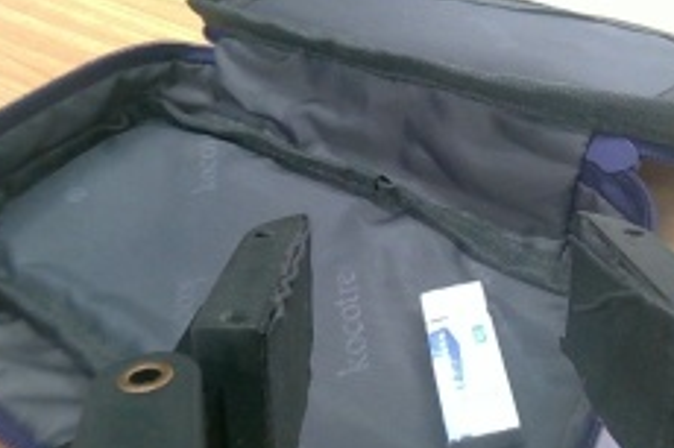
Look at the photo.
**Question:** Please work out how wide the small white eraser is. Measure in m.
**Answer:** 0.016 m.

**Question:** Which is further into the scene, the unzipped grey fabric pencil case or the small white eraser?
**Answer:** The unzipped grey fabric pencil case.

**Question:** Estimate how far the small white eraser seen at (x=470, y=370) lies from the unzipped grey fabric pencil case seen at (x=136, y=241) in the physical scene. Measure in m.
**Answer:** 0.119 m.

